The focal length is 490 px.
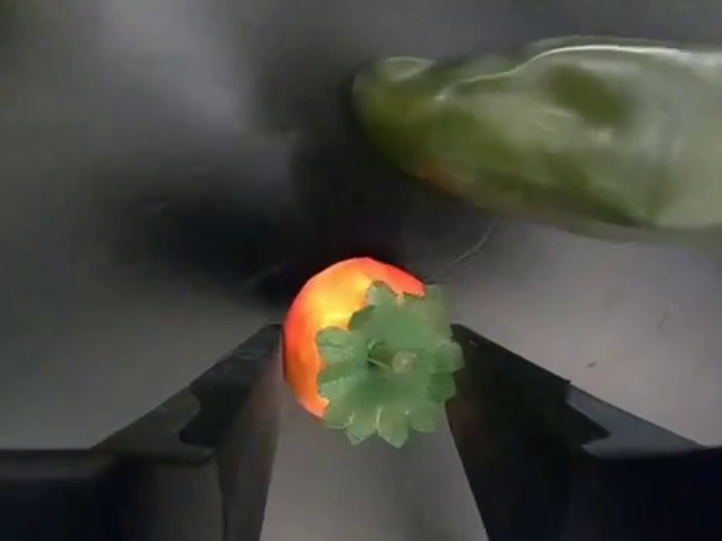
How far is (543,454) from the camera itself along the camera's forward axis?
6.8 centimetres

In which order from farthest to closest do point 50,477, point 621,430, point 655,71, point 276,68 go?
point 276,68 → point 655,71 → point 621,430 → point 50,477

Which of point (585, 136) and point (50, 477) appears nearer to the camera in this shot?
point (50, 477)

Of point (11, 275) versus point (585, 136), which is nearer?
point (585, 136)

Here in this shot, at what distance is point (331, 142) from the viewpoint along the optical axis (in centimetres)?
11.7

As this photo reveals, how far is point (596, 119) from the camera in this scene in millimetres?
91

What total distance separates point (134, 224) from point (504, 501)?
0.102 m

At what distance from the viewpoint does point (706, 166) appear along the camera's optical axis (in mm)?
91

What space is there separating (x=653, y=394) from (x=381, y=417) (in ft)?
0.322

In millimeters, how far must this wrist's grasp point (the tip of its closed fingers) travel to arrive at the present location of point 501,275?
44

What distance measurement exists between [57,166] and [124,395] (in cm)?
6.6

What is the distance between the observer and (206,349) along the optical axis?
134 mm

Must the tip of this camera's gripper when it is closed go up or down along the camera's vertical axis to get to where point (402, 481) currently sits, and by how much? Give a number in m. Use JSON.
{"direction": "down", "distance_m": 0.048}

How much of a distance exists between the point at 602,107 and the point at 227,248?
3.44 inches

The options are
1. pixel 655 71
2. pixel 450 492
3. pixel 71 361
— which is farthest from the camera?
pixel 450 492

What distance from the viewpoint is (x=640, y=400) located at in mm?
148

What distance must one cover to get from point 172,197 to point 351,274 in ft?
0.164

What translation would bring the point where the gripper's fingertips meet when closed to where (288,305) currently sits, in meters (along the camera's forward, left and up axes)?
(0.020, 0.022, 0.008)

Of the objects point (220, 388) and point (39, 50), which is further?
point (39, 50)

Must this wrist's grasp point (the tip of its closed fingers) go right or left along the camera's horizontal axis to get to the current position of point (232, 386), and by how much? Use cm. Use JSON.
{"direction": "left", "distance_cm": 2.2}

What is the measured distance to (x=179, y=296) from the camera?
0.128 metres

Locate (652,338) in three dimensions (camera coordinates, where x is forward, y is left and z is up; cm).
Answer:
(14.1, -8.0, -1.9)

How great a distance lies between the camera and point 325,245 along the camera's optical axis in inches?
4.94

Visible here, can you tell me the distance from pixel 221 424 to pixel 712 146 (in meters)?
0.094

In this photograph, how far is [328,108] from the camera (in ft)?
0.375

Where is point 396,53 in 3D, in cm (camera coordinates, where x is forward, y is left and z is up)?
(11.1, -0.8, 4.9)

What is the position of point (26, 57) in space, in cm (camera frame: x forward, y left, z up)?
(10.5, 7.6, 4.8)
